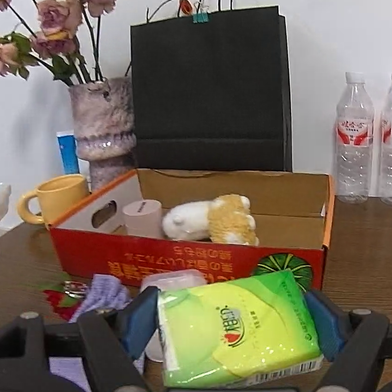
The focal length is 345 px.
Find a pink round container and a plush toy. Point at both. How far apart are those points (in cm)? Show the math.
Pink round container: pixel (143, 216), depth ≈ 44.5 cm
Plush toy: pixel (211, 224), depth ≈ 42.9 cm
Difference in the image plane ≈ 9.1 cm
Depth difference = 44.5 - 42.9 = 1.6 cm
Distance = sqrt(difference in the image plane^2 + depth difference^2) = sqrt(9.1^2 + 1.6^2) = 9.2 cm
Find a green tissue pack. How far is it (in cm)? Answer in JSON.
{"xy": [238, 330], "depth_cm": 12.1}
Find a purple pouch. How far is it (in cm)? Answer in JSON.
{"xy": [105, 290], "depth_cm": 30.2}
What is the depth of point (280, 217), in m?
0.53
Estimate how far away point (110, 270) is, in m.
0.38
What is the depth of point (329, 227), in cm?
32.9
